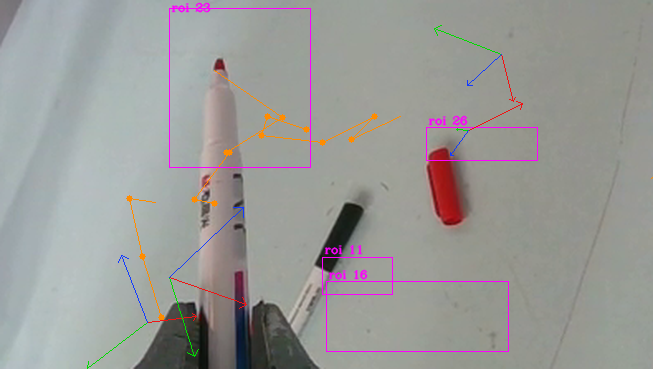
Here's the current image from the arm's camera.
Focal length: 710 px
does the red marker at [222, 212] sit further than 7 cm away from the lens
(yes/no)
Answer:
Yes.
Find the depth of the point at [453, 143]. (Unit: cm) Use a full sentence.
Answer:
From the viewpoint of this photo, the point at [453, 143] is 40.3 cm away.
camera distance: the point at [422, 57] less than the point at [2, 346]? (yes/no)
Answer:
Yes.
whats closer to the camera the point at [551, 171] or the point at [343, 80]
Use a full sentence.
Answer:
Of the point at [551, 171] and the point at [343, 80], nearest the camera position is the point at [551, 171].
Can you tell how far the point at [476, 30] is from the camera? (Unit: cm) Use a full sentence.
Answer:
The image puts the point at [476, 30] at a depth of 42.3 cm.
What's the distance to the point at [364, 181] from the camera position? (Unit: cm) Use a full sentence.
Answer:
Along the camera's viewing axis, the point at [364, 181] is 42.6 cm out.
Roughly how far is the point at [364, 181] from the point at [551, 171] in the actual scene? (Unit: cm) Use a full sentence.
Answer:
Measured point to point, the point at [364, 181] and the point at [551, 171] are 10.6 cm apart.
